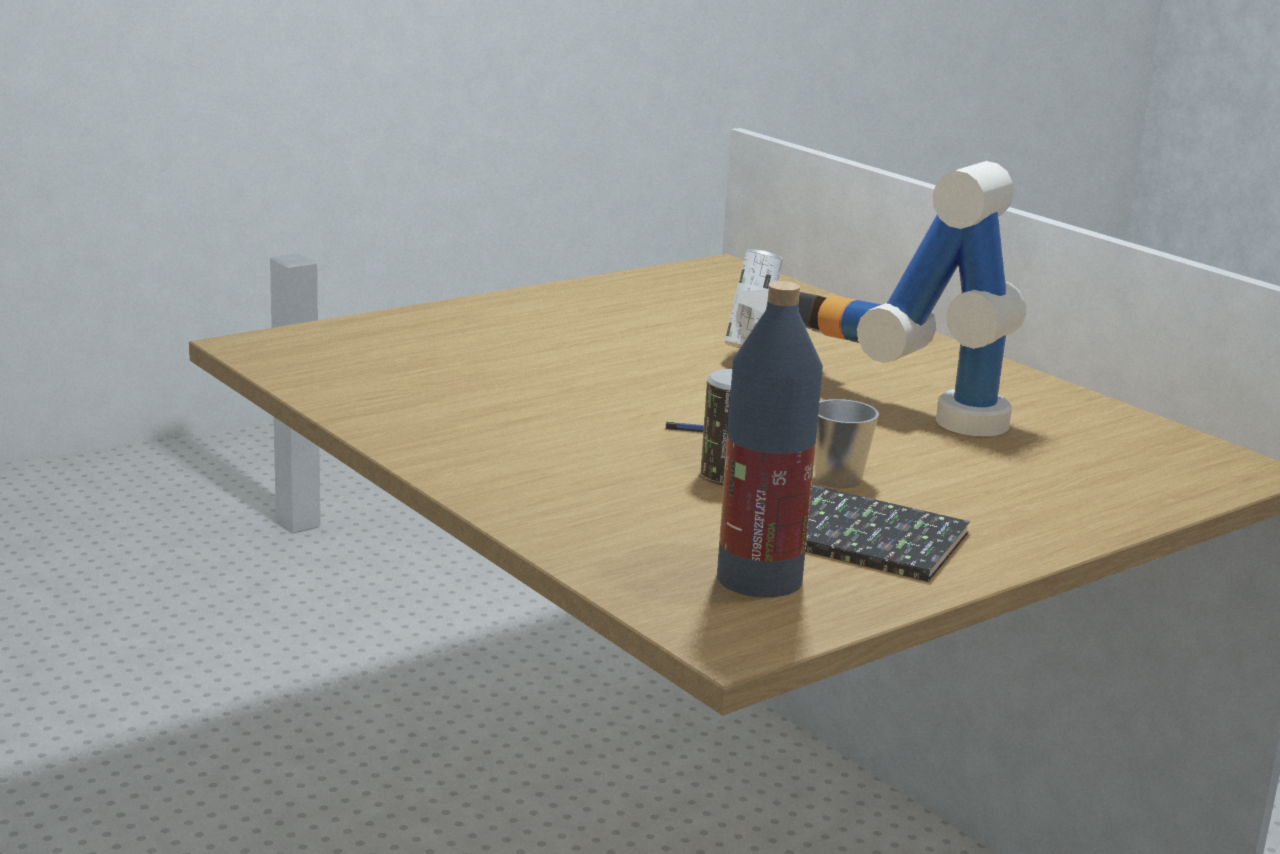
need distance the book near [881, 534] to the can near [751, 279]
(A) 0.9 metres
(B) 0.6 metres
=> B
how far apart the bottle near [770, 452] and the surface at [446, 778]
(A) 0.7 metres
(B) 1.3 metres
=> B
From this vantage point, how far off is the book near [881, 534]?
(A) 6.5 metres
(B) 1.9 metres
(C) 11.9 metres
(D) 3.5 metres
=> B
Could you estimate how far the surface at [853, 508] is from the camera?
(A) 3.3 metres
(B) 5.5 metres
(C) 2.0 metres
=> C
camera to the cup near [843, 442] distance pls
(A) 3.3 metres
(B) 2.0 metres
(C) 1.2 metres
=> B
Need depth of the bottle near [770, 452] from the camera.
(A) 3.9 metres
(B) 2.6 metres
(C) 1.7 metres
=> C
What's the distance from my viewpoint to the can near [751, 279]?
(A) 3.9 metres
(B) 2.4 metres
(C) 1.5 metres
(D) 0.9 metres
=> B
